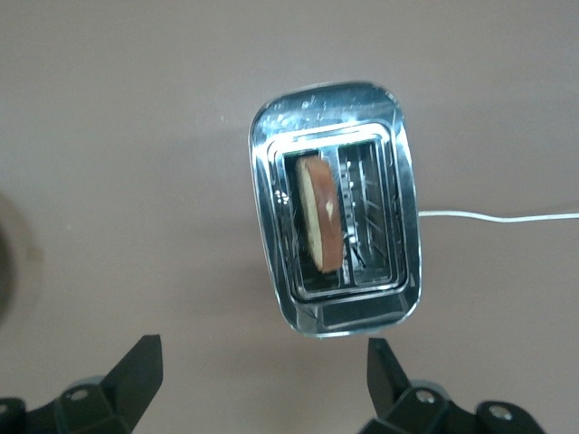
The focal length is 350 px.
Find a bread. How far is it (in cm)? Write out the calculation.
Pixel: (318, 194)
Endpoints: (312, 156), (331, 270)
Span in pixels = sqrt((331 - 312)^2 + (270 - 156)^2) = 116 px
True span: about 10.2 cm
Distance from the camera = focal length * true span / span in pixels = 350 * 10.2 / 116 = 30.8 cm
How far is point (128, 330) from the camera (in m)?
0.560
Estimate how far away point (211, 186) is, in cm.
52.2
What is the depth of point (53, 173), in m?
0.525
